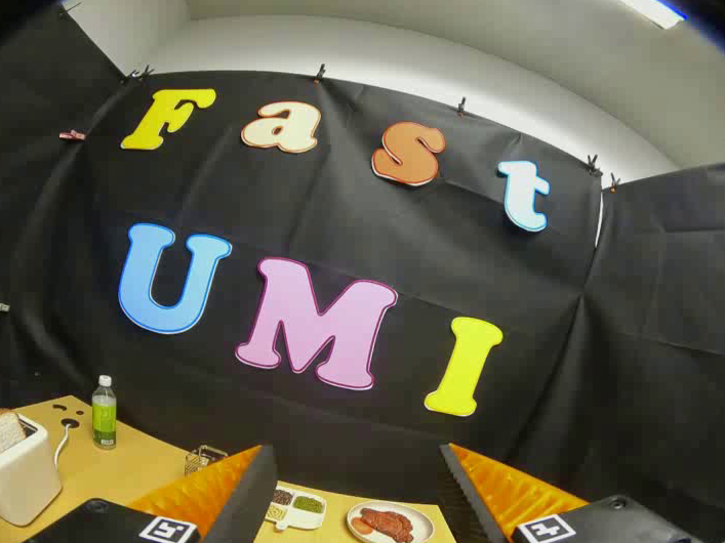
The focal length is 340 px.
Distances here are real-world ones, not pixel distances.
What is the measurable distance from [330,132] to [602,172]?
1.067 m

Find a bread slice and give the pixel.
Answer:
(4, 428)

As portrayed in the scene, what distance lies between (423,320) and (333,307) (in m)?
0.233

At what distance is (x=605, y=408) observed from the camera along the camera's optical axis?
671mm

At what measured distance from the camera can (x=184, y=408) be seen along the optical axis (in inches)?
29.04

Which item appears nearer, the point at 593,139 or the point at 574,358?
the point at 574,358

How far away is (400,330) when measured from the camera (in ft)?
2.753

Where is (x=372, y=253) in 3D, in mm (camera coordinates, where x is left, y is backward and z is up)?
(-27, -879, 55)

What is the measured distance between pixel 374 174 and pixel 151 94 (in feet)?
3.326

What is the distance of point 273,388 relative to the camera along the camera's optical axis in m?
0.775

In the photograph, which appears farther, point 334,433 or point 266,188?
point 266,188

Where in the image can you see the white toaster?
[7,469]

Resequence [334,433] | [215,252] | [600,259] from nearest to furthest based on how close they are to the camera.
[334,433] → [215,252] → [600,259]

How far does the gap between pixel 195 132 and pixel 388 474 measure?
1.330 metres

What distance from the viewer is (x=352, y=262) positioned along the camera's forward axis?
2.849 ft

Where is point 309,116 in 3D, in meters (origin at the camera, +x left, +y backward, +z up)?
(0.168, -0.968, 0.579)

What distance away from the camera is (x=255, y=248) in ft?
2.807

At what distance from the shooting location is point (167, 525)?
0.166 feet

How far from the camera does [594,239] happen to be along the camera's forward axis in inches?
38.20

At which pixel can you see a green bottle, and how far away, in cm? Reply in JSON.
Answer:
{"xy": [105, 413], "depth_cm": 53.2}
